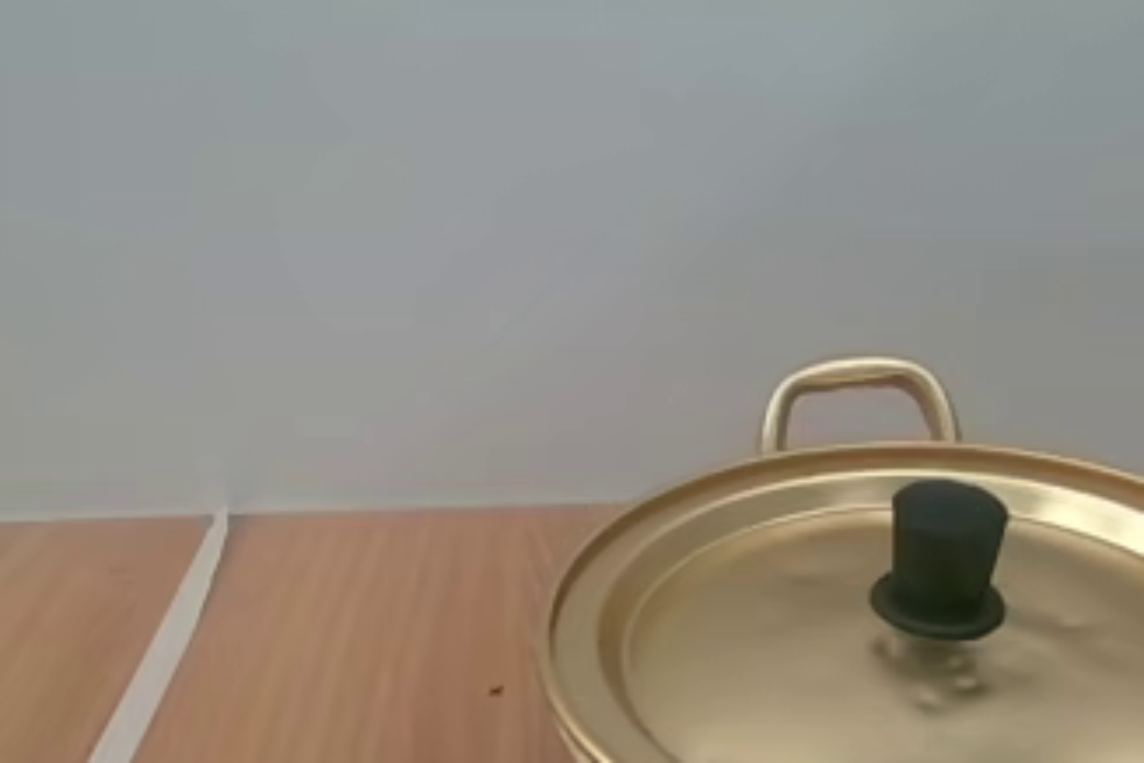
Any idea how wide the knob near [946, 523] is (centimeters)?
Looks like 2.0 cm.
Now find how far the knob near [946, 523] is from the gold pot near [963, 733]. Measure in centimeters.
The distance is about 4.3 cm.
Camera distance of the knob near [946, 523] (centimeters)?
26.9 cm, roughly.
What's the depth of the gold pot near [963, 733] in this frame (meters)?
The gold pot near [963, 733] sits about 0.252 m away.
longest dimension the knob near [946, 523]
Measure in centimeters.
About 3.2 cm.
